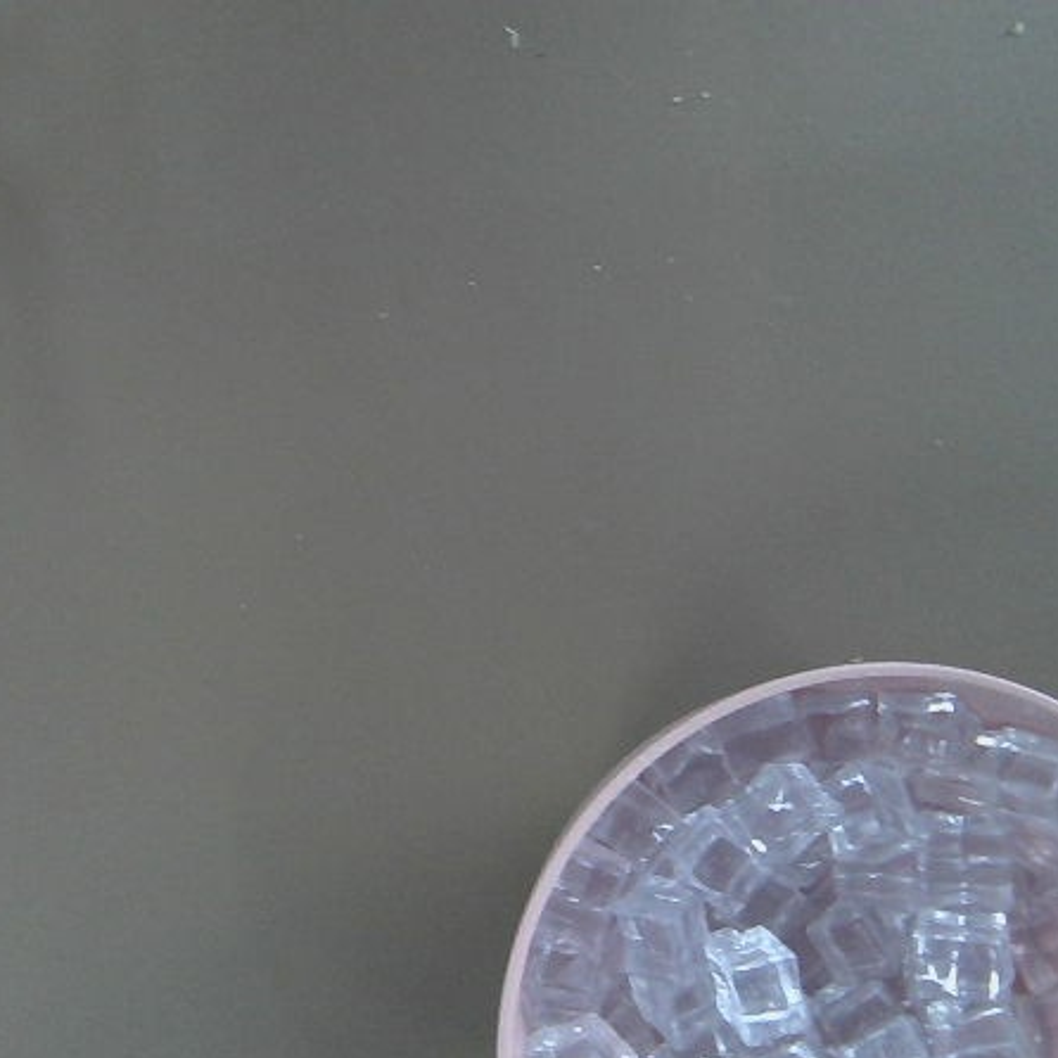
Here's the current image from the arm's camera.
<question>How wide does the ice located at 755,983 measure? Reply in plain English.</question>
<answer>I'd say 2.4 centimeters.</answer>
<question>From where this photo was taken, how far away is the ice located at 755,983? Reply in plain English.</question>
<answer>Maybe 32.3 centimeters.</answer>
